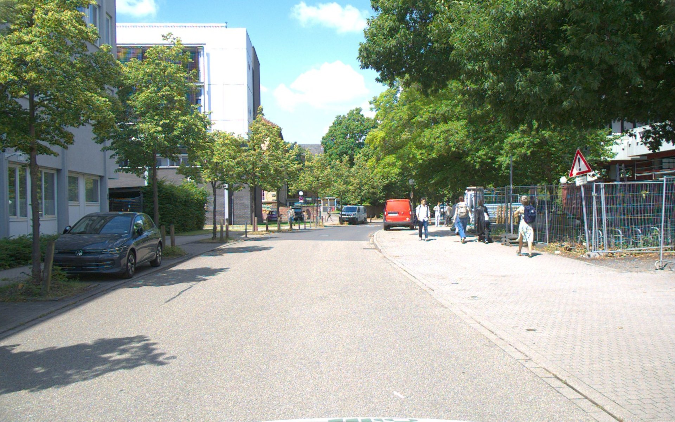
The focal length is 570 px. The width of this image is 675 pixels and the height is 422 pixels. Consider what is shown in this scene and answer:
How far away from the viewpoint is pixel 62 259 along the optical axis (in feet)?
39.8

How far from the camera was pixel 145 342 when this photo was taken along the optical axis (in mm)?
6602

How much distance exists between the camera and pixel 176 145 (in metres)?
19.7

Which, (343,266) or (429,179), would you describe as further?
(429,179)

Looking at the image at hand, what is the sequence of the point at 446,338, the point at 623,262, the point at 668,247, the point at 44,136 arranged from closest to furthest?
1. the point at 446,338
2. the point at 44,136
3. the point at 623,262
4. the point at 668,247

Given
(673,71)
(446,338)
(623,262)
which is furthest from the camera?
(673,71)

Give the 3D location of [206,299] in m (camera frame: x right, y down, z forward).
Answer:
(-2.34, 1.50, 9.74)

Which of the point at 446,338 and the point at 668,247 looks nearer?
the point at 446,338

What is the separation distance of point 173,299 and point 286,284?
238 cm

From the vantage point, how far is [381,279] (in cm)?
1204

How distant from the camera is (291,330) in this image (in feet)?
23.3

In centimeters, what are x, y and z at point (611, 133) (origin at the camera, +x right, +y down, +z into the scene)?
(2609, -685, 5525)

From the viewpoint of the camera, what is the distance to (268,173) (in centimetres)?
3486

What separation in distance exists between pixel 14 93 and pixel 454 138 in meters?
29.9

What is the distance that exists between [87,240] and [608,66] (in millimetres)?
13778

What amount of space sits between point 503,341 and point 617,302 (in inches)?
123

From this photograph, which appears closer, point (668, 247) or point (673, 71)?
point (668, 247)

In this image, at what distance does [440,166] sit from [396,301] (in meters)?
39.7

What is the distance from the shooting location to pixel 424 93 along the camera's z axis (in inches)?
947

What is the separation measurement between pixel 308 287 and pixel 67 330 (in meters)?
4.45

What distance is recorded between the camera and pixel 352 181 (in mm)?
57500

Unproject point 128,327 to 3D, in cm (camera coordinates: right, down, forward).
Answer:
(-288, 153, 761)

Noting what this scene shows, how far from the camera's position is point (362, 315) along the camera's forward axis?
8.05m
